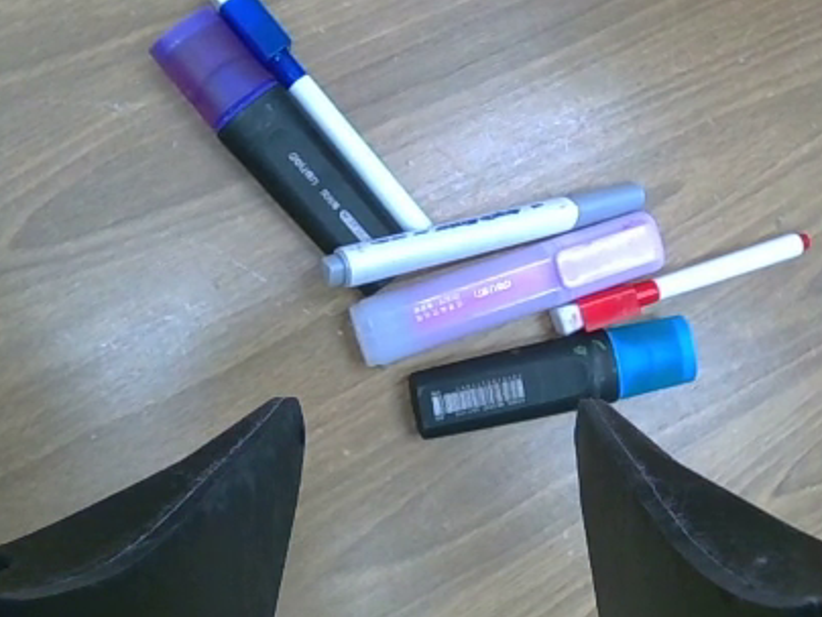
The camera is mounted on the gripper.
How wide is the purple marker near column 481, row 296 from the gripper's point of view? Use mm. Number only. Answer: 23
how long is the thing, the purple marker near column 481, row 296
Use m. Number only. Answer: 0.116
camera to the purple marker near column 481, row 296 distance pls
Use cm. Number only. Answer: 27.8
